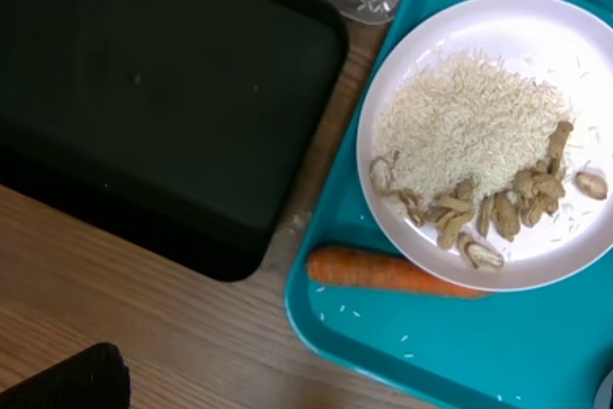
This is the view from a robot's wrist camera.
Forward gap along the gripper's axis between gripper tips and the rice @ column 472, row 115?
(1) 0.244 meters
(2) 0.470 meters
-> (1)
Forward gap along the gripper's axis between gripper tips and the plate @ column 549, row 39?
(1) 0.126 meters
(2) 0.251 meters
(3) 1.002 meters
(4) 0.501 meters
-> (2)
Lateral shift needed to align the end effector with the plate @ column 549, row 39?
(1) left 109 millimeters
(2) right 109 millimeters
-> (2)
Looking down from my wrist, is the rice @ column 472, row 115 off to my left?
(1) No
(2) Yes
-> (1)
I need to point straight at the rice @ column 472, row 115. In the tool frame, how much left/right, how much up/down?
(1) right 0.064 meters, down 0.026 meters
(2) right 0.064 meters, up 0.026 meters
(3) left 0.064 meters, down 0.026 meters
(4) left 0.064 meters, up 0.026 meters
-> (1)
